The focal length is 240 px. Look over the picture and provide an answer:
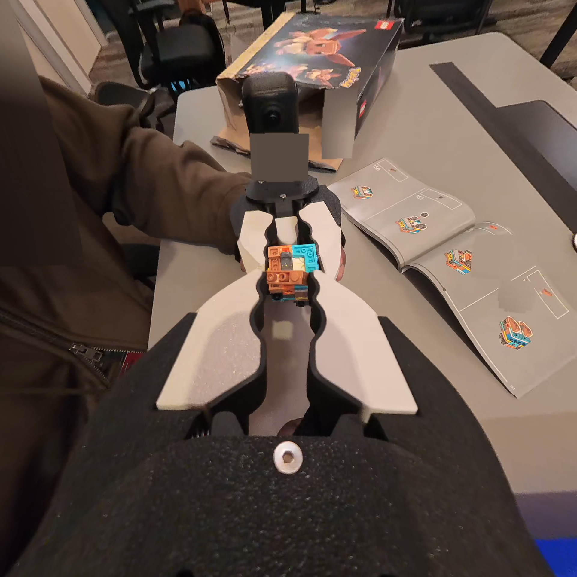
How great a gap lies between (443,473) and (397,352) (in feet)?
0.110

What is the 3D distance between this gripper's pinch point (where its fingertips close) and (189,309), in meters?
0.224

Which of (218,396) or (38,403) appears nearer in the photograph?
(218,396)

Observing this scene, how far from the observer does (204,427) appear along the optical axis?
6.4 centimetres

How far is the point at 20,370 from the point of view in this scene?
0.202m

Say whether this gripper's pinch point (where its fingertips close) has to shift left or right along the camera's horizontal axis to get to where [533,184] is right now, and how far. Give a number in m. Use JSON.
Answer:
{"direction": "right", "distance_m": 0.362}

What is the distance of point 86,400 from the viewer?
257mm

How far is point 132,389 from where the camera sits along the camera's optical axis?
66mm

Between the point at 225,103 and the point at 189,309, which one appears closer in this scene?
the point at 189,309

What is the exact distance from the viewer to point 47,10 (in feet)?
7.253

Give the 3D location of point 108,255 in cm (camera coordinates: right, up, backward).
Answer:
(-22.7, 4.2, -30.5)

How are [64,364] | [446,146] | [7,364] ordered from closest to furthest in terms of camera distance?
[7,364] < [64,364] < [446,146]

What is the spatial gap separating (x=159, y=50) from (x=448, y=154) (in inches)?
79.15

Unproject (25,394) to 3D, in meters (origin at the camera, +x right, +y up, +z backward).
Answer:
(-0.221, -0.089, -0.203)

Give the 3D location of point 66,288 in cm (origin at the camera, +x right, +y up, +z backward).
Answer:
(-22.5, 0.0, -24.5)

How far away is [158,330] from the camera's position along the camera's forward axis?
12.28 inches

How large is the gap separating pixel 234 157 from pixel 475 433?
1.658 ft

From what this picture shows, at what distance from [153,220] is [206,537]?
394mm

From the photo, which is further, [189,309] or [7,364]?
[189,309]

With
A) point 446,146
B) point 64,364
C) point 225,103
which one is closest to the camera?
point 64,364

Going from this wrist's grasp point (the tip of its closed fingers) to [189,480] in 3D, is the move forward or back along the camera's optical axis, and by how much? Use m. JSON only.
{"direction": "back", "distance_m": 0.098}

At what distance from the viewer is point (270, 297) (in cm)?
31.9

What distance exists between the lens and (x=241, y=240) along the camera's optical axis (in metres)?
0.192

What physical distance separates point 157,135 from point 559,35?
265.1 centimetres

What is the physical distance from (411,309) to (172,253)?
0.341 meters

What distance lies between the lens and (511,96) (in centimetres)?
45.1

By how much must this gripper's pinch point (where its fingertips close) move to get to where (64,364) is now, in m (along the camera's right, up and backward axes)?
(-0.222, -0.083, -0.095)
